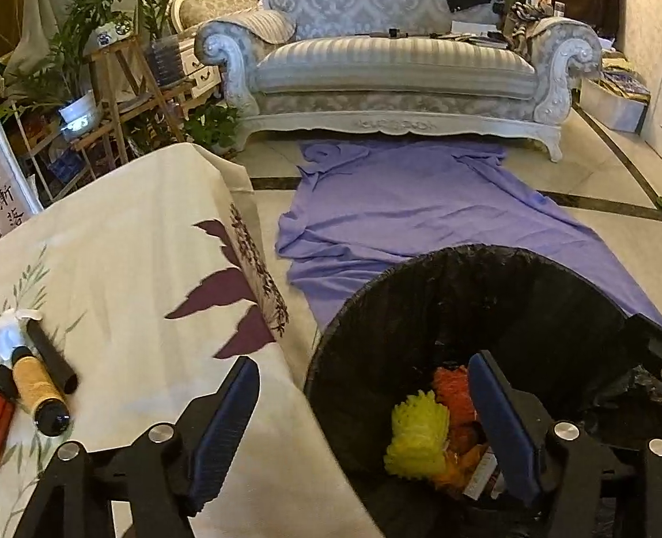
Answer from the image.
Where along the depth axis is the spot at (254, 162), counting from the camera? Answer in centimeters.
160 cm or so.
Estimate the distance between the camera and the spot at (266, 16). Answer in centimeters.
It's 151 cm away.
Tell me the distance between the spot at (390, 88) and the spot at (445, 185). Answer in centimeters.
Estimated: 51 cm.
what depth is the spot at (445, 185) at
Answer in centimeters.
130 cm from the camera.
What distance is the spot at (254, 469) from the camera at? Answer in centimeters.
Estimated at 12 cm.
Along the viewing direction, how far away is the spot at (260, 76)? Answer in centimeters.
It's 142 cm away.
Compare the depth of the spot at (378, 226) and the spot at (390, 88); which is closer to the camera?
the spot at (378, 226)
